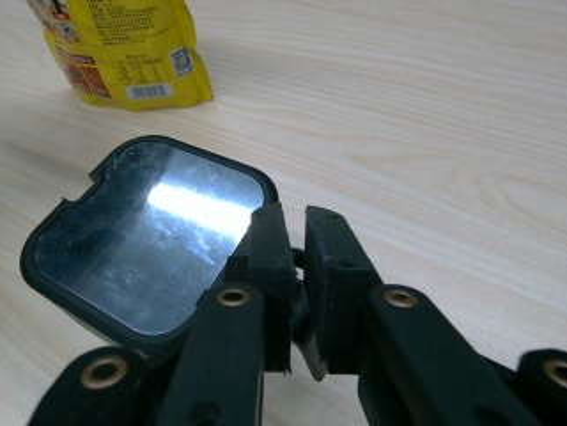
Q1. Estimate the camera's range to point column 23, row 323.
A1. 200 mm

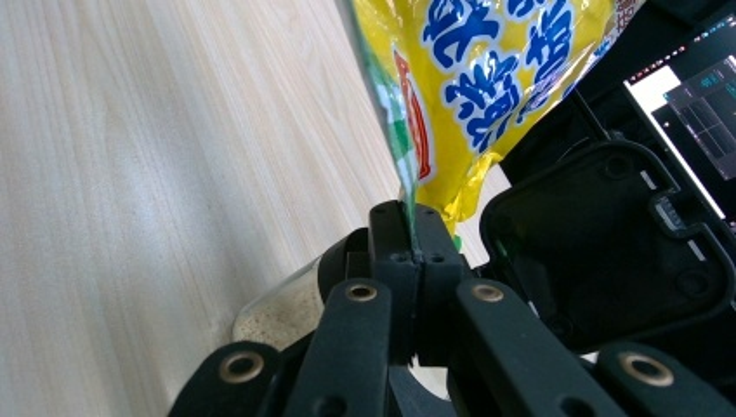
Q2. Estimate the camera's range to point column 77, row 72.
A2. 173 mm

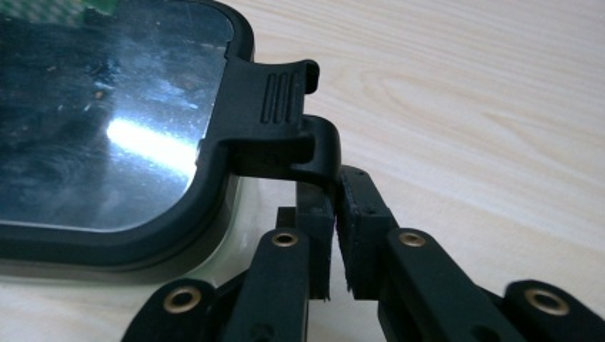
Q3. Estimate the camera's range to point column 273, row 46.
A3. 211 mm

